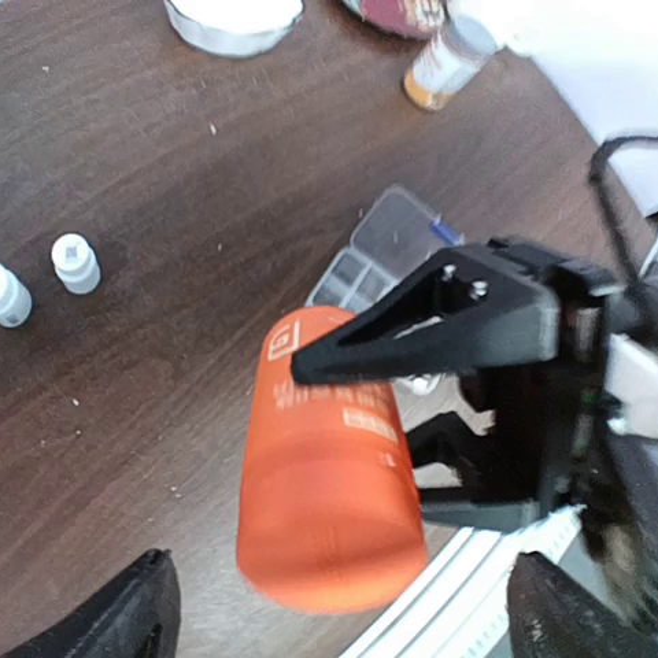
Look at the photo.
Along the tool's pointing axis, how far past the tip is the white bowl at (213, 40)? Roughly 37.1 centimeters ahead of the tips.
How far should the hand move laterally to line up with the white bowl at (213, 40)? Something like 12.2 centimeters to the left.
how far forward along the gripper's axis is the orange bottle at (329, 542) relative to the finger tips Estimated 1.1 centimeters.
